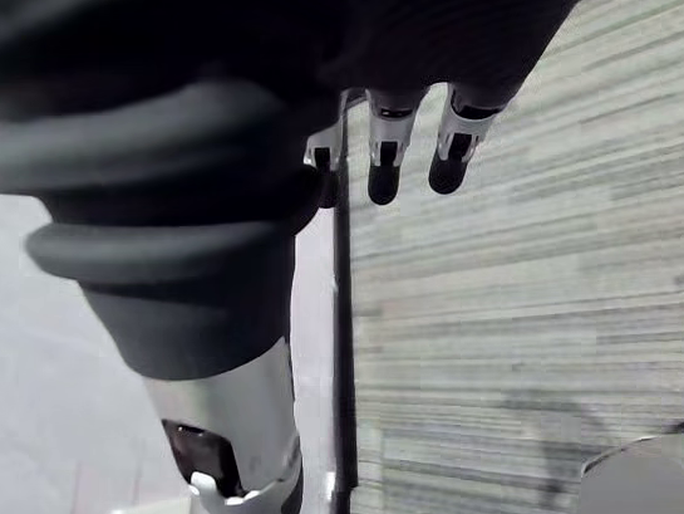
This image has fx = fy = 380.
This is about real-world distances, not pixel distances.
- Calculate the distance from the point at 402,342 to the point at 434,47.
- Best guess: 28.6 inches.
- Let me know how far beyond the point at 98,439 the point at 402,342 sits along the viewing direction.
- By about 14.5 inches.
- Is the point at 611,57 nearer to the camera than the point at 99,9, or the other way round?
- Looks like the point at 99,9.
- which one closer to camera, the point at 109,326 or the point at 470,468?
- It's the point at 109,326.
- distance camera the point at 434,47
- It's 2.2 inches away.
